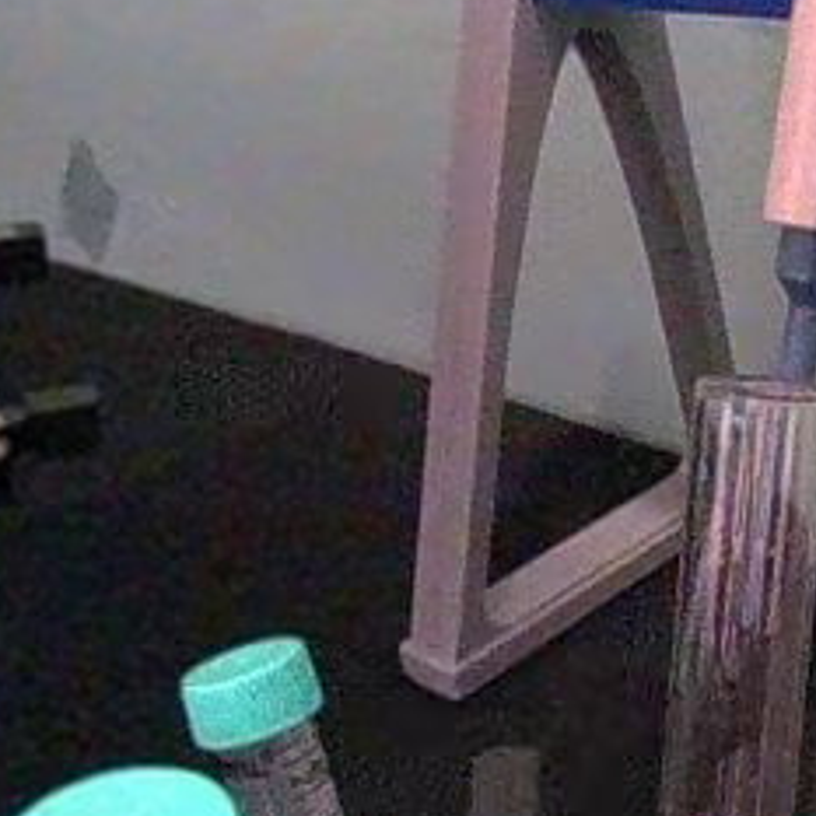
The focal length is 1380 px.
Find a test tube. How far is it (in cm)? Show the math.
Position in the image: (758, 432)
Edges: (665, 726), (801, 738)
Size in the image = sqrt((801 - 665)^2 + (738 - 726)^2) = 137 px
Actual size: about 1.8 cm
Depth = focal length * actual size / size in the image = 1380 * 1.8 / 137 = 18.1 cm
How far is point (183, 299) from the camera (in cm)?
78.8
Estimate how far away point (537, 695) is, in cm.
42.2
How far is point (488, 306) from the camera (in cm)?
39.6
